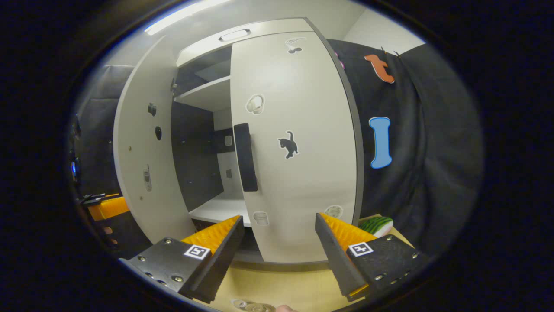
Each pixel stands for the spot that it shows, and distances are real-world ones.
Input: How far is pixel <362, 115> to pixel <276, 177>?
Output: About 61.7 cm, straight-line.
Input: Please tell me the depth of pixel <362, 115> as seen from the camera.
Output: Roughly 59.2 cm from the viewpoint.
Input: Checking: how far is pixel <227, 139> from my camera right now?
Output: That's 61.2 cm.
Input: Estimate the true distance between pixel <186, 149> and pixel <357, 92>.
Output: The distance is about 86.3 cm.
